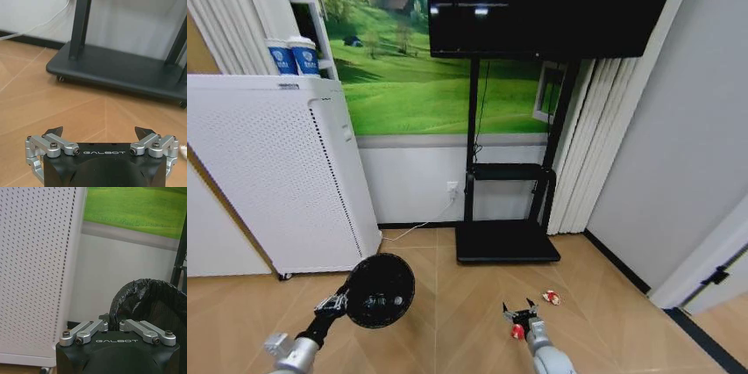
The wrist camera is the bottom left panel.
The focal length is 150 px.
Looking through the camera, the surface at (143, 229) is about 106 cm away.
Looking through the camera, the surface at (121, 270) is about 110 cm away.
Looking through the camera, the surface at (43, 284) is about 61 cm away.
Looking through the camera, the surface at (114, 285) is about 111 cm away.
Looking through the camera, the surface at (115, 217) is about 105 cm away.
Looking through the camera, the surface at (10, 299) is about 61 cm away.
